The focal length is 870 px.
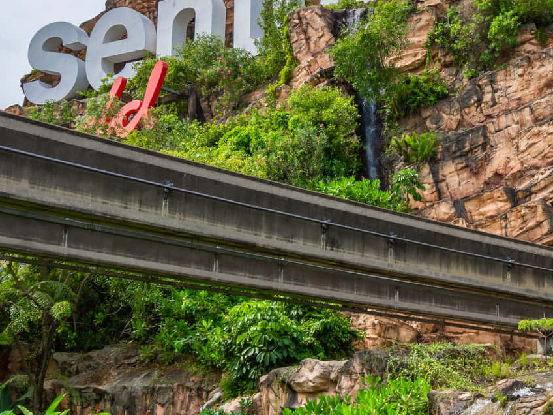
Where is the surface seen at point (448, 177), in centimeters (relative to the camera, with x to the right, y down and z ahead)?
(525, -93, 2615)

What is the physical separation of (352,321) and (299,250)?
7.25m

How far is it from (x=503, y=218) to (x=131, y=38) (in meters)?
27.3

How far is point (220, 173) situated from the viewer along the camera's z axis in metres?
14.7

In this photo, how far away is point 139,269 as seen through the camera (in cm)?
1390

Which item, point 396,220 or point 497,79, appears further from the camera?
point 497,79

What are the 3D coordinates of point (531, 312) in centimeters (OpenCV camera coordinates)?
(580, 240, 1931)

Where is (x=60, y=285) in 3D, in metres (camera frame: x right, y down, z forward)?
(-5.37, 1.96, 22.65)

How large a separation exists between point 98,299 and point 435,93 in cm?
1241

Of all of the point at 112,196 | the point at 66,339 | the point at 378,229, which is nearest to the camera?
the point at 112,196

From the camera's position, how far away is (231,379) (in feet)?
64.9

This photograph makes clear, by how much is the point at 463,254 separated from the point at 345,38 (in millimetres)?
13994

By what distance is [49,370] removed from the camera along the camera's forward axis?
2496 cm

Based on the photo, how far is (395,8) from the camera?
96.9 feet

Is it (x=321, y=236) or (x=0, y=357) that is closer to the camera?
(x=321, y=236)

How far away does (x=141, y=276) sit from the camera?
47.1ft

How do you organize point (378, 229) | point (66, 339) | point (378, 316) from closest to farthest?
point (378, 229)
point (378, 316)
point (66, 339)

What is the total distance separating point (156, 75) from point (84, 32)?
19.3m

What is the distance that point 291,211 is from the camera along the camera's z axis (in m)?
15.2

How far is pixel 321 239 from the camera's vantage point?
15.6 m

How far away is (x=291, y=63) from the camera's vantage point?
111 feet

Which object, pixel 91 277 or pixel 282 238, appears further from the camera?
pixel 91 277

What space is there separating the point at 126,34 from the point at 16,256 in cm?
3630
